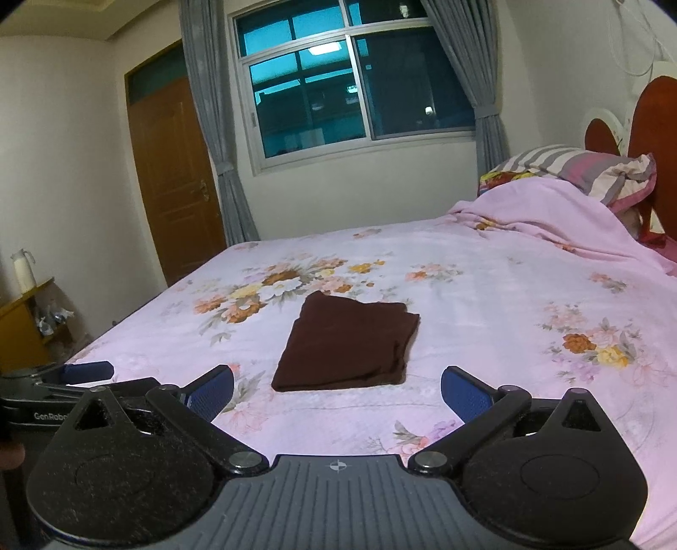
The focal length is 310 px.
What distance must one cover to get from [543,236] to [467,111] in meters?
1.460

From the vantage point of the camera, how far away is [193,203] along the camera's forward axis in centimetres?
222.6

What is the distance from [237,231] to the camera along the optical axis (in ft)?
6.956

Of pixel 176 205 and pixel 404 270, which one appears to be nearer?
pixel 404 270

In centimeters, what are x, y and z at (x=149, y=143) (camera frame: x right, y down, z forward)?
(-159.0, -125.4, 206.3)

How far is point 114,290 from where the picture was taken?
2068mm

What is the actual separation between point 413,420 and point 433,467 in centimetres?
33.6

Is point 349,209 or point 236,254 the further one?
point 349,209

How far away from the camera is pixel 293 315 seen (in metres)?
0.702

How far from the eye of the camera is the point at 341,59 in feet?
5.797

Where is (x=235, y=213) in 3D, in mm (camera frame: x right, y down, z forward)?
(-738, -559, 2073)

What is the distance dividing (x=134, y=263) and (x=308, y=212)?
1584 mm

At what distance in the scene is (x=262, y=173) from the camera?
2.103 m

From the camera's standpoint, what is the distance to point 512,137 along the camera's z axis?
1.699m

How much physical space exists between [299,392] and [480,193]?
115.4cm

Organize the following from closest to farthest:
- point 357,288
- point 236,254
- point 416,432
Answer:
point 416,432 → point 357,288 → point 236,254

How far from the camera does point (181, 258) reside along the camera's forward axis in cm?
243.3

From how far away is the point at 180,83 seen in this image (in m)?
1.846

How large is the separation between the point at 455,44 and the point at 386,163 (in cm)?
99.4

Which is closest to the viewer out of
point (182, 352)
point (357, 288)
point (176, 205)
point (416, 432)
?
point (416, 432)

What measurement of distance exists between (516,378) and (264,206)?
2.106m

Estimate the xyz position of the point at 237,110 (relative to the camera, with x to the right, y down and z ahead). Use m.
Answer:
(-0.750, -1.331, 1.933)
